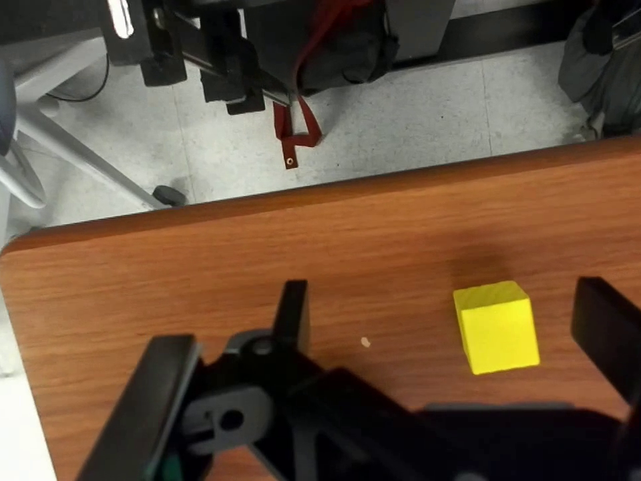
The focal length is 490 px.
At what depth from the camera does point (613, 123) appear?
0.73 m

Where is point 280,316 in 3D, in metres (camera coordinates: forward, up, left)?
(0.130, -0.020, 0.010)

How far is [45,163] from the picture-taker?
104.9 centimetres

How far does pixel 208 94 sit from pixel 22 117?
731 millimetres

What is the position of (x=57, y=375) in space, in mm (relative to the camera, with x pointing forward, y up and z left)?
(279, -74, 142)

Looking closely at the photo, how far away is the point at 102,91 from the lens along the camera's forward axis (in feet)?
3.36

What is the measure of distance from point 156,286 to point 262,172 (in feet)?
2.48

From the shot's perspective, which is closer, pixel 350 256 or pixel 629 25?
pixel 350 256

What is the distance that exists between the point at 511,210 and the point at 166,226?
0.552 ft

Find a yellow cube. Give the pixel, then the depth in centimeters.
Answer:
(501, 335), 20.4 centimeters

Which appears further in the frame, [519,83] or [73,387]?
[519,83]

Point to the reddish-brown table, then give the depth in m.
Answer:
[368,248], 0.236 m

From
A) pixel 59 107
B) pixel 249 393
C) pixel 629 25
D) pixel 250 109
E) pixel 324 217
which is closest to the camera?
pixel 249 393

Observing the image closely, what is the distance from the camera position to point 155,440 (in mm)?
86

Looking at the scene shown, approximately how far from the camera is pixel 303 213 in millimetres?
239

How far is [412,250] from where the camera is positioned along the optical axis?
0.764ft

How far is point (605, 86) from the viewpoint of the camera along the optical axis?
73.3cm

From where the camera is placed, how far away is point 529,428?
8.8cm

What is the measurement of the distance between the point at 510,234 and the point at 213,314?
15.3 centimetres
